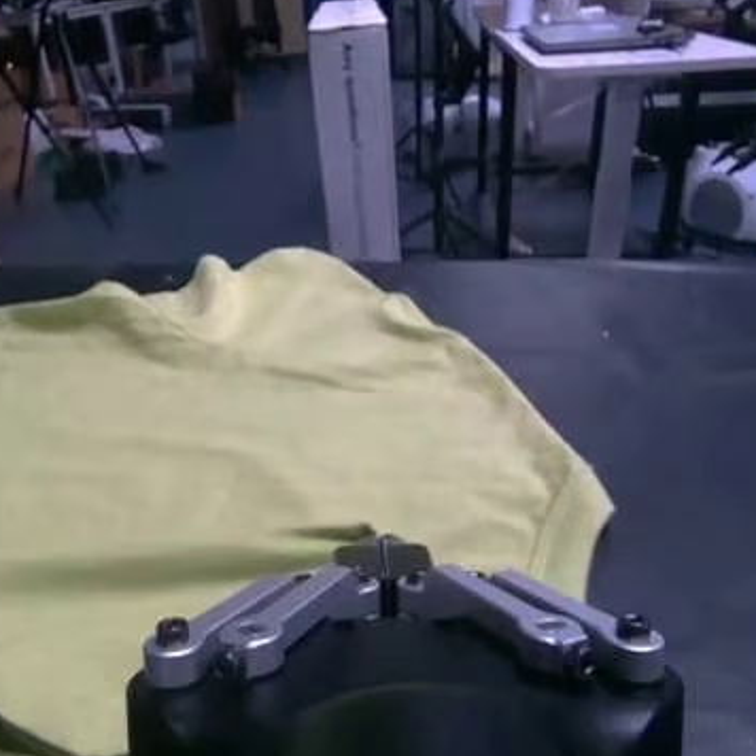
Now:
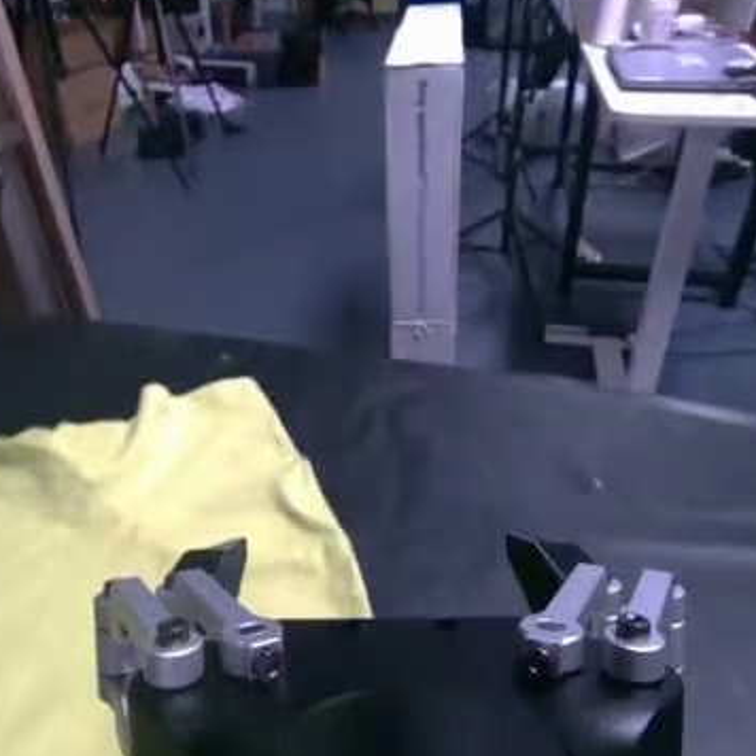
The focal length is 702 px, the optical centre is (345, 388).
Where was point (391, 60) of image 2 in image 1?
[313, 25]
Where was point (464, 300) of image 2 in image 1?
hidden
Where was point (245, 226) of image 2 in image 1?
[174, 254]
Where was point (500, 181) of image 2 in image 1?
[427, 186]
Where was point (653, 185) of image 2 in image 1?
[571, 185]
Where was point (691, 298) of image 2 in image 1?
hidden
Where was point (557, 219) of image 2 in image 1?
[486, 221]
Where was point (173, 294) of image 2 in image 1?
hidden
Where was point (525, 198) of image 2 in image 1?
[452, 204]
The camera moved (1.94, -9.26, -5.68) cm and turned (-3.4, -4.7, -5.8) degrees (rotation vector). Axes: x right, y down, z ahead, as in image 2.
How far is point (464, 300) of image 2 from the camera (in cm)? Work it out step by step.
In image 1: hidden, so can't triangulate
Depth ≈ 223.8 cm
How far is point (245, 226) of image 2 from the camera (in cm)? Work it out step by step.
In image 1: (174, 254)
Lens distortion: small
With the camera's turn undone = (174, 254) rotated by (3.4, 4.7, 5.8) degrees = (248, 199)
Disparity in y = 199 − 226 = -27 px
Pixels from centre = 199 − 388 = -189 px
Depth = (focal length × move down − pixels from centre × move ahead) ÷ disparity = (702 × (-9.26) − (-189) × (-5.68)) ÷ (-27) = (-6500.52 − 1073.52) ÷ (-27) = -7574.04 ÷ (-27) = 280.5 cm
